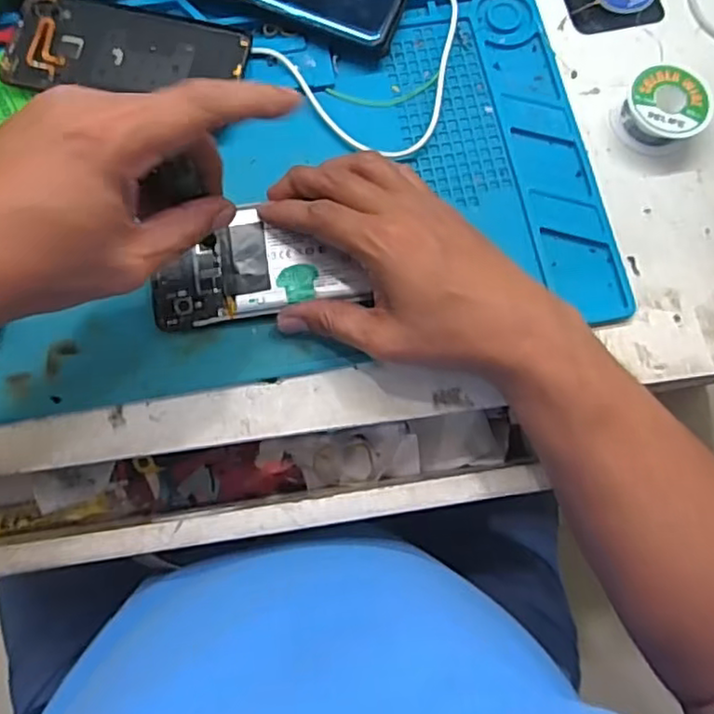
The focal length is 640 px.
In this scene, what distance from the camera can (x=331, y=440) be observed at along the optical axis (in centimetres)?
46.6

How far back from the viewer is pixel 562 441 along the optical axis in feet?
1.158

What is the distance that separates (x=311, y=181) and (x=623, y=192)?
0.210 meters

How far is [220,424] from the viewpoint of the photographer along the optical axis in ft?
1.274

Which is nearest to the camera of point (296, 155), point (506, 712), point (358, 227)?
point (506, 712)

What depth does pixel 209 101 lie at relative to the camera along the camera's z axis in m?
0.250

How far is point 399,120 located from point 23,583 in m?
0.492

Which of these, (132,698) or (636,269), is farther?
(636,269)

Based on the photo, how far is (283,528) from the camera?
40.1cm

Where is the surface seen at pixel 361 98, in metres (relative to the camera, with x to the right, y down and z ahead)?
(0.003, -0.177, 0.416)

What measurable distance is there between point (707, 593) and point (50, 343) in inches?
14.68

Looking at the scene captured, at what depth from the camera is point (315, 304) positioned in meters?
0.373

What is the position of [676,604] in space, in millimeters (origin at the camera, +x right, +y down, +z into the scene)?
(155, 117, 358)

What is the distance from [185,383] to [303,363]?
71 mm

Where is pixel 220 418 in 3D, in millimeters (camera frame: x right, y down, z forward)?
(-82, 34, 389)

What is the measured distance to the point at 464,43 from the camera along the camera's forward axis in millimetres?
427

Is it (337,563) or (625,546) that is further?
(337,563)

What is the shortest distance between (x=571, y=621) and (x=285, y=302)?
38.4 cm

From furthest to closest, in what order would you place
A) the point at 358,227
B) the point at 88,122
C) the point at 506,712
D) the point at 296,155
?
the point at 296,155 > the point at 358,227 > the point at 506,712 > the point at 88,122

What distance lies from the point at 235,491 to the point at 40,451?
14.9 cm

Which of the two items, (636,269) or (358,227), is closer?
(358,227)

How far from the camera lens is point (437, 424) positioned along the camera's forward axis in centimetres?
46.6

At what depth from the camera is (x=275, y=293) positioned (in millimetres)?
386
